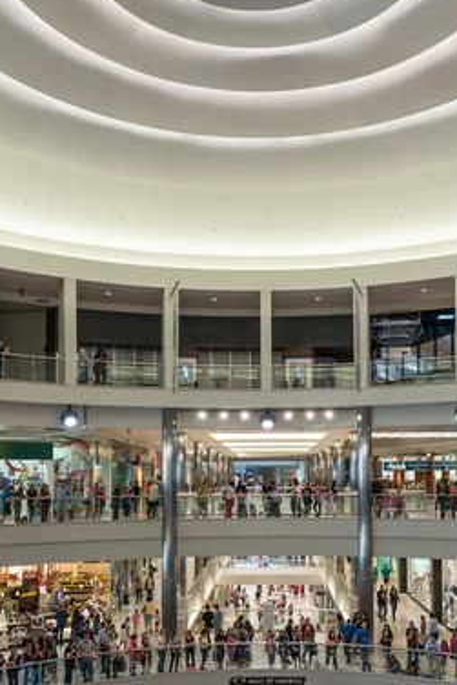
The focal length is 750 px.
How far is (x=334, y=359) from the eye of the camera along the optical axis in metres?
24.6

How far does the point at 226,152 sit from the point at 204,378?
5.96 m

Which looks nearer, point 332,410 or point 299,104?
point 299,104

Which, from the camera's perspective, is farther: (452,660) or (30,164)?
(30,164)

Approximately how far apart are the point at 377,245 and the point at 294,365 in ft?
13.7

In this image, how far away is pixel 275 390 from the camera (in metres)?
20.8

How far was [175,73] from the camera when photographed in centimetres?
1529

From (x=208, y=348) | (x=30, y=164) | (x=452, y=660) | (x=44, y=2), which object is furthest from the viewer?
(x=208, y=348)

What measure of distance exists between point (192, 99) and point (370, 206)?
7.11 metres

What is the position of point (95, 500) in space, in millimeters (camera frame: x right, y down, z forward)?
(-3450, 4100, 19368)

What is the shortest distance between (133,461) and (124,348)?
4.95 metres

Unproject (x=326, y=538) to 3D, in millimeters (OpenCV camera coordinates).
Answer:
(2676, 5327, 19956)

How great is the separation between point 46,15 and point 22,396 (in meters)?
9.01

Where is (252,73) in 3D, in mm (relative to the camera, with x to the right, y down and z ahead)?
(480, -5209, 15278)

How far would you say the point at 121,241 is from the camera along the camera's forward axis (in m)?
21.6

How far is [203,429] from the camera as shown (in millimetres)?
21362

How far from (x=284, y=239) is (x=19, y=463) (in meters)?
10.2

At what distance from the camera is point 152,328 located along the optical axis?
24651 millimetres

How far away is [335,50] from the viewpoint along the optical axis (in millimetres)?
14589

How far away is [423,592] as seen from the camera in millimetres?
27613

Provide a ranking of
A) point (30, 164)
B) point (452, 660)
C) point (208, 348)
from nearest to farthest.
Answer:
point (452, 660), point (30, 164), point (208, 348)

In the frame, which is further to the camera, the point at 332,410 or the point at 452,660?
the point at 332,410

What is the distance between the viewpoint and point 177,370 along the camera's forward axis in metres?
20.7
